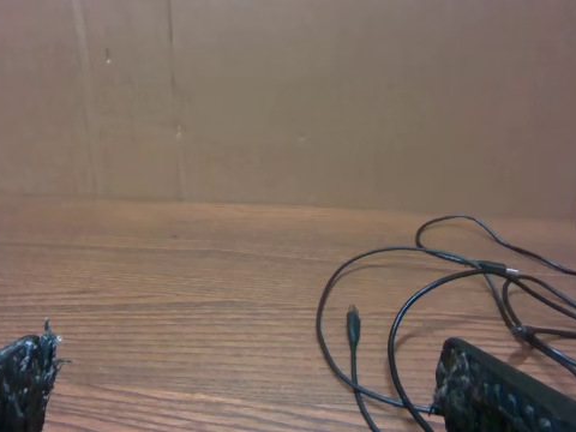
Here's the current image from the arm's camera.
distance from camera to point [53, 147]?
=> 60.2 cm.
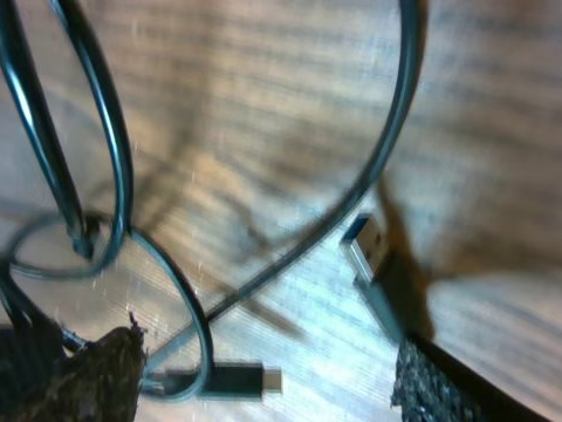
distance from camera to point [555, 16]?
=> 7.1 cm.
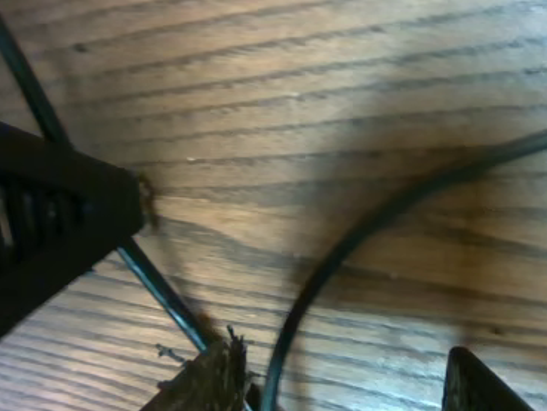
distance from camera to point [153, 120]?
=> 13.1 cm.
